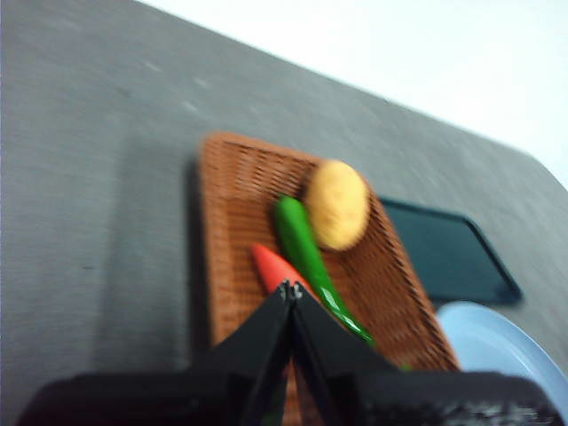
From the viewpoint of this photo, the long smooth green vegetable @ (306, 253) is 349 millimeters away.
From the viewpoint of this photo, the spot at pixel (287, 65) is 746 millimeters away.
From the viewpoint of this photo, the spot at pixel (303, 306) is 109 millimeters away.
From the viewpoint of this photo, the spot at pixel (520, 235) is 700 millimeters away.
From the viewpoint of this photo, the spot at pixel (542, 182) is 992 millimeters away.
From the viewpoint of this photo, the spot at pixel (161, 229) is 350 millimeters away.
